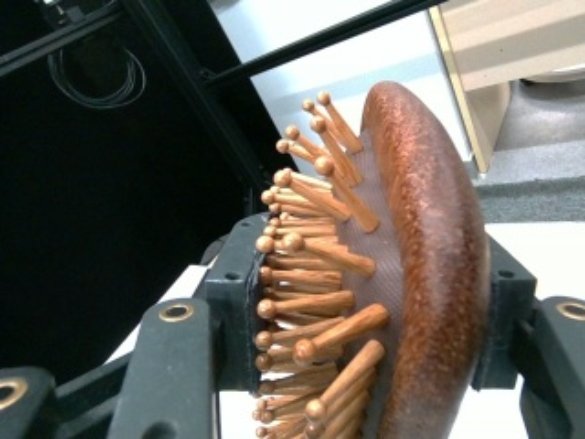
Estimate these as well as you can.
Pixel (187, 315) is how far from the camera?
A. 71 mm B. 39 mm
A.
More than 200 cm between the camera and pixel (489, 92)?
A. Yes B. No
B.
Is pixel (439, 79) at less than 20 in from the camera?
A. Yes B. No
B.
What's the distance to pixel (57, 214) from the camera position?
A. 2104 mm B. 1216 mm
B.
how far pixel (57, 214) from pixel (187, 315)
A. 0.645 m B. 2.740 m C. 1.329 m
C.
